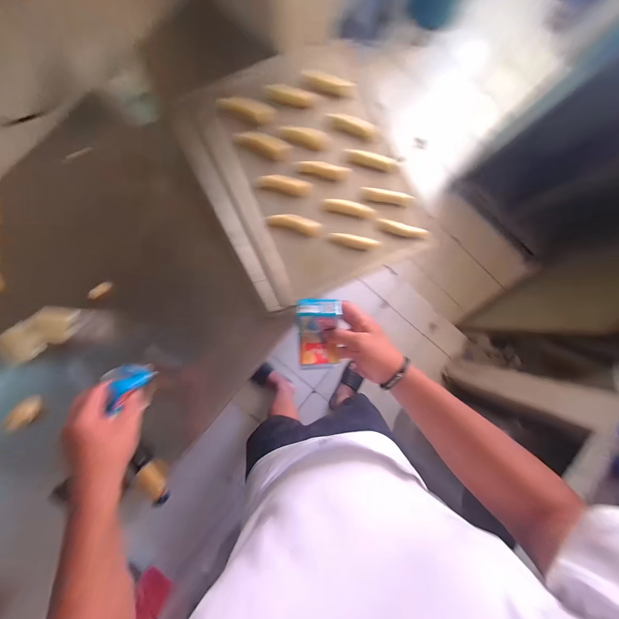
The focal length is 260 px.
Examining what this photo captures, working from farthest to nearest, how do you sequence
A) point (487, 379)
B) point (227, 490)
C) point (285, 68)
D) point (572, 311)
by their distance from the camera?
point (572, 311), point (487, 379), point (227, 490), point (285, 68)

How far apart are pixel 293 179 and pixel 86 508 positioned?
592 mm

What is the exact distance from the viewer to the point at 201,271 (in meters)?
0.62

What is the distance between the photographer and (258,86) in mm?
487

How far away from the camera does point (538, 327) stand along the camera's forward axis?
144.9 cm

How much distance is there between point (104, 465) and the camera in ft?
1.15

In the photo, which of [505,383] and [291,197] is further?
[505,383]

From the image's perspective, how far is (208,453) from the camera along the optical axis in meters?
1.03

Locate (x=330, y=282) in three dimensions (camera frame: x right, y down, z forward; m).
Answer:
(0.046, -0.061, 0.585)

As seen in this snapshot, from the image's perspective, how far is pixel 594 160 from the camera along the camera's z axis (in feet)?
4.32

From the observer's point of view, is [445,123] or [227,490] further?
[445,123]

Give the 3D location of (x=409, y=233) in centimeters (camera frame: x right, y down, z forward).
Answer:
(19.6, -14.9, 51.1)

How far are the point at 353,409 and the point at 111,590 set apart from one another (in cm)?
56.0

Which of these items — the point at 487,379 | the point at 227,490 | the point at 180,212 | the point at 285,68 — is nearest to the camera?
the point at 285,68

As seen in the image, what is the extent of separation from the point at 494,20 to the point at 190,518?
302.1 centimetres

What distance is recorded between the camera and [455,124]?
75.33 inches

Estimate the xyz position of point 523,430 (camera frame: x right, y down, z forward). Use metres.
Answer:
(0.760, 0.428, 0.926)

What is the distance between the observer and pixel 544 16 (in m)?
1.54

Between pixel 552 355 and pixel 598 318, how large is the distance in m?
0.26

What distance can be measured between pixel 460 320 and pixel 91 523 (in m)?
1.91

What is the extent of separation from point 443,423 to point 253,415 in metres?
0.97

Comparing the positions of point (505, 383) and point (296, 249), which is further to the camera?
point (505, 383)

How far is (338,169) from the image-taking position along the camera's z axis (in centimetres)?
49.6
